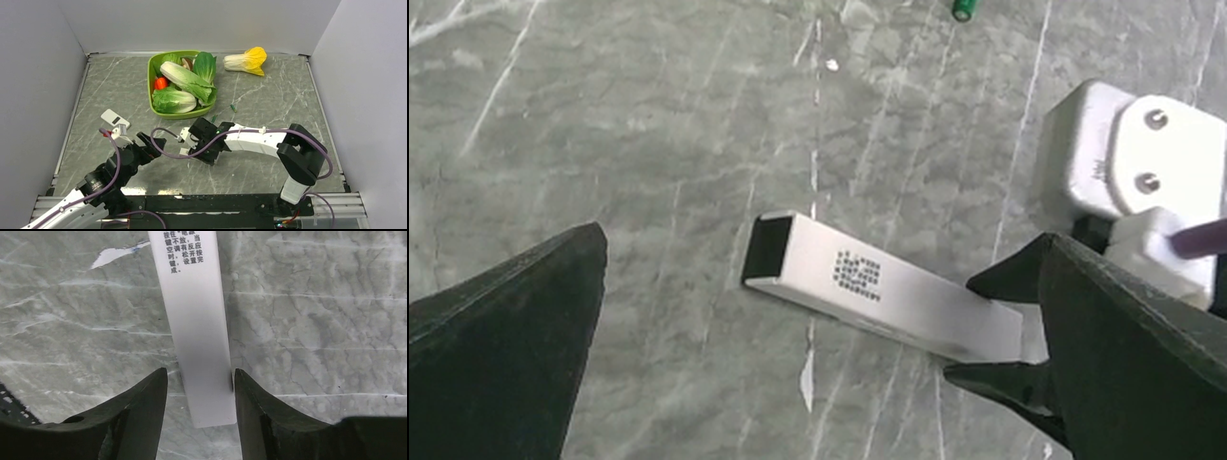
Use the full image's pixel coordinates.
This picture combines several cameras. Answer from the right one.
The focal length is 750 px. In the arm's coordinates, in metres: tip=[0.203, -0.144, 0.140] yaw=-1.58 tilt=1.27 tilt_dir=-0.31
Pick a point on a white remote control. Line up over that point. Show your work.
White remote control: pixel (866, 277)
Spot straight below the gripper: (546, 287)
Error right in the image ≈ 0.117 m
Error up in the image ≈ 0.012 m
Image right, in the arm's axes = (cos(yaw), sin(yaw)) = (cos(-1.58), sin(-1.58)) = (-0.009, -1.000)
Image up, in the arm's axes = (-sin(yaw), cos(yaw)) = (1.000, -0.009)
Move = error right · image right + error up · image up = 0.117 · (-0.009, -1.000) + 0.012 · (1.000, -0.009) = (0.011, -0.117) m
Target = tip + move = (0.203, -0.144) + (0.011, -0.117) = (0.214, -0.261) m
Length of the move = √(0.011² + (-0.117)²) = 0.118 m
Already lined up (within 0.02 m)? 0.118 ≥ 0.02, so no
